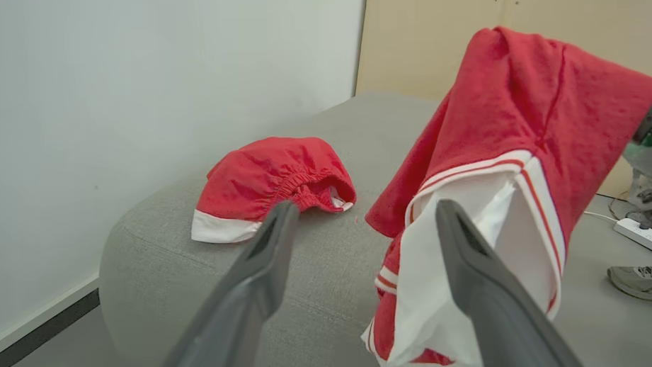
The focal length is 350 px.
What depth does the camera see the surface at x=250, y=102 at?
A: 199.9 cm
B: 391.1 cm
C: 102.2 cm
D: 52.2 cm
Answer: C: 102.2 cm
Guess how far the surface at x=372, y=135 is from the lens.
A: 72.5 cm
B: 140.0 cm
Answer: A: 72.5 cm
Distance from camera to the surface at x=69, y=51 minus distance to the surface at x=149, y=211: what is it?
A: 8.4 cm
B: 4.4 cm
Answer: A: 8.4 cm
the surface at x=536, y=58 vs the surface at x=163, y=82, which is further away
A: the surface at x=536, y=58
B: the surface at x=163, y=82
Answer: B: the surface at x=163, y=82
Tell me how far into the scene the surface at x=236, y=72 sits, measured from the camera.
A: 32.6 cm
B: 93.4 cm
C: 19.2 cm
D: 55.2 cm
Answer: B: 93.4 cm
how far is it the surface at x=250, y=102 to the surface at x=69, y=51
A: 48.9 cm
B: 78.8 cm
C: 127.1 cm
D: 30.3 cm
Answer: A: 48.9 cm
